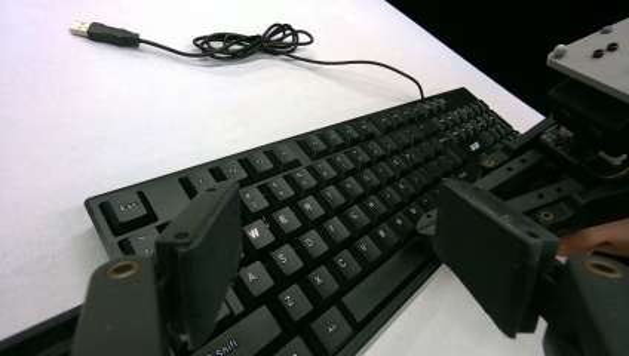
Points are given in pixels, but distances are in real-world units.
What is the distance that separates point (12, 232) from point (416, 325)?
210 millimetres

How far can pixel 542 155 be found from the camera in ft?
0.658

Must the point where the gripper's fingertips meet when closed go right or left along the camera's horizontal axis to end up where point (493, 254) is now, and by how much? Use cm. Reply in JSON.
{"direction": "right", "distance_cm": 3.3}

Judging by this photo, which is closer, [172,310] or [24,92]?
[172,310]

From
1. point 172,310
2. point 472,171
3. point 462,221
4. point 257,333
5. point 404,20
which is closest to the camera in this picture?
point 172,310

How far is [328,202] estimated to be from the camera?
19.7 centimetres

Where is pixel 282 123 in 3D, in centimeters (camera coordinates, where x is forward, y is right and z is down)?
(26.6, -2.6, -4.5)

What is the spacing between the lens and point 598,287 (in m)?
0.058

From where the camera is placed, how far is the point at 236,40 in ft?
0.987

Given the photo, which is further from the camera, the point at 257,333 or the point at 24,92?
the point at 24,92

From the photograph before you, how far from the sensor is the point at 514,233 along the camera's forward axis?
0.071m

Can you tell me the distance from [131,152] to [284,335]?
0.141 metres

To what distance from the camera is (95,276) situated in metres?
0.062

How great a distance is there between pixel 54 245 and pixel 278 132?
15.8 centimetres

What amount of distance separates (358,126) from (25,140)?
21.3 cm

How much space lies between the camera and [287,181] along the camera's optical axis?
201 millimetres

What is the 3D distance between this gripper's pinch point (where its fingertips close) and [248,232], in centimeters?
6.9

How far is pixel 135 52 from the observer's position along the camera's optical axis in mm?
258

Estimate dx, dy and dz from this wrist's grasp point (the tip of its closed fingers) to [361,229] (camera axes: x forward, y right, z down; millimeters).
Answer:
(82, 19, 23)

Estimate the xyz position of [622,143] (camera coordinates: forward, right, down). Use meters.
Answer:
(0.164, 0.158, -0.018)

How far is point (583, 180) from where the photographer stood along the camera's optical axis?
179 mm

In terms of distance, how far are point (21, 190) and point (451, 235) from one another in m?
0.195

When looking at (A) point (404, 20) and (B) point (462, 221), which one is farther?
(A) point (404, 20)

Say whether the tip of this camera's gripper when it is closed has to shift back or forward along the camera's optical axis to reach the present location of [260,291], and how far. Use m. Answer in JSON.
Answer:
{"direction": "forward", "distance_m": 0.034}

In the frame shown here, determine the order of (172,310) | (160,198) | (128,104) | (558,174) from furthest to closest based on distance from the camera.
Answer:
(128,104) → (558,174) → (160,198) → (172,310)

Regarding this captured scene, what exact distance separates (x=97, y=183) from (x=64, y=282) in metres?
0.056

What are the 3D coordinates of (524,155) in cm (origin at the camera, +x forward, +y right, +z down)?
(20.5, 13.5, -1.5)
